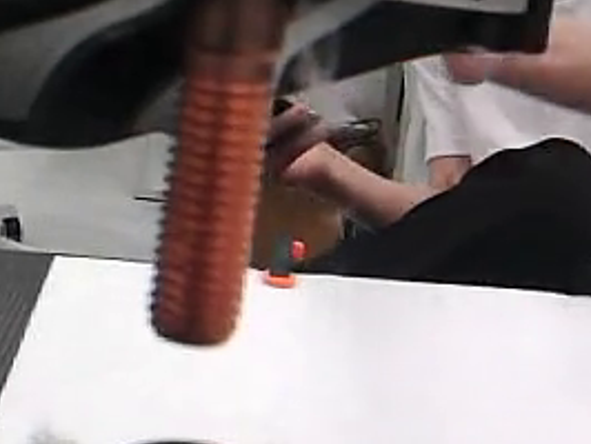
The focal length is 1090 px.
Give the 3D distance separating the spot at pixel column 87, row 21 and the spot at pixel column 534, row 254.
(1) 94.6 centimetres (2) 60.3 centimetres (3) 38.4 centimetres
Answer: (2) 60.3 centimetres
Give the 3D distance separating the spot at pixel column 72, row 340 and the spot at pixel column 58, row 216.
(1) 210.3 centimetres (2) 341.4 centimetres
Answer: (1) 210.3 centimetres
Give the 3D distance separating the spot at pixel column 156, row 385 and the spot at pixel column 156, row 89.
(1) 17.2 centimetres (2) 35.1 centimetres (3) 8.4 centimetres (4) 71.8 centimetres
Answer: (2) 35.1 centimetres
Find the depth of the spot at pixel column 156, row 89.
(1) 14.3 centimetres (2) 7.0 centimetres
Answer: (1) 14.3 centimetres
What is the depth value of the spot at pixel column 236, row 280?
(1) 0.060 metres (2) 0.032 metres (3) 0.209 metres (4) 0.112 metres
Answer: (4) 0.112 metres
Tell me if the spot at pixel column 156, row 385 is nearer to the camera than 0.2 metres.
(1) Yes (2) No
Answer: (2) No
